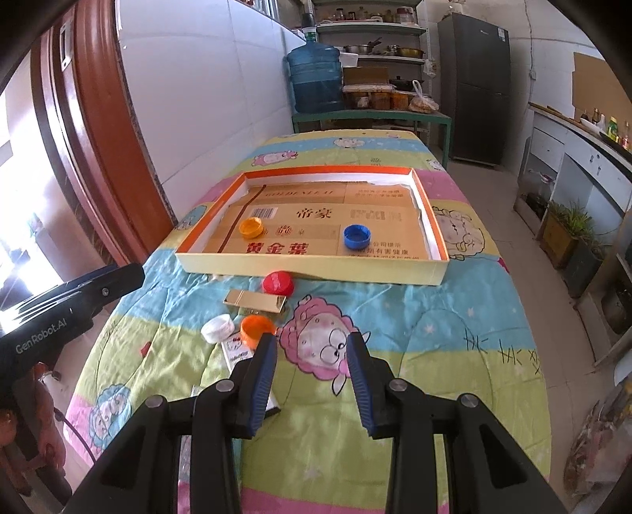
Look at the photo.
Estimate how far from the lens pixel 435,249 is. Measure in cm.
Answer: 24.0cm
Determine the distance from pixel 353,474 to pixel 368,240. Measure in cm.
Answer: 22.5cm
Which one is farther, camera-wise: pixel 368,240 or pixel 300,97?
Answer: pixel 300,97
